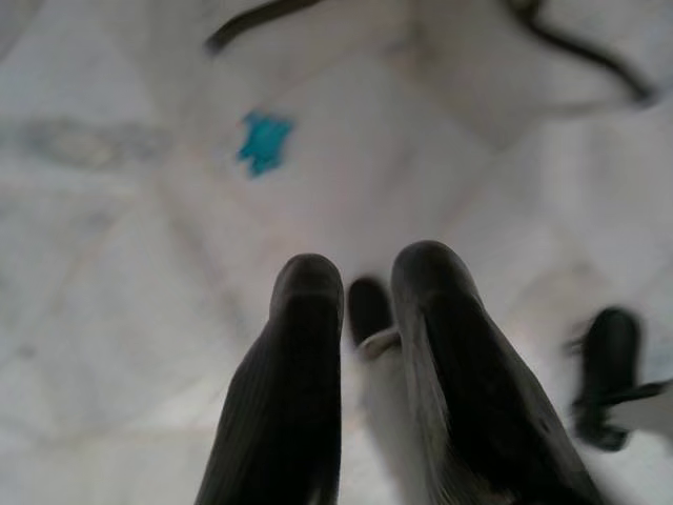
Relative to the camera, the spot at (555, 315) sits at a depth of 59.3 centimetres.
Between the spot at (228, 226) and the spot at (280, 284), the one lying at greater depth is the spot at (228, 226).
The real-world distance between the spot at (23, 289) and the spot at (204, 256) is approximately 35.9 centimetres.
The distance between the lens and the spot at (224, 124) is 65.7 centimetres.
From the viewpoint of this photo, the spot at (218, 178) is 65.2 centimetres away.
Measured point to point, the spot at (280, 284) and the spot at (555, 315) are 59.0 centimetres apart.
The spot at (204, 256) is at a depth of 65.8 centimetres.
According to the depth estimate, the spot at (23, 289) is 74.3 centimetres from the camera.
